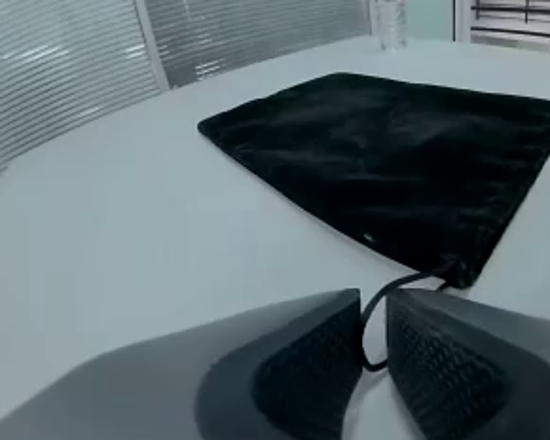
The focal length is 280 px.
what depth is the point at 253,160 at
(in centimetres) Number only.
=> 24.8
Under 70cm from the camera, the point at 353,93?
=> yes
please estimate depth for the point at 327,256
(in centimetres) Number only.
=> 15.5
Camera distance of the point at 114,219 in centimetres? Number only.
=> 24.8
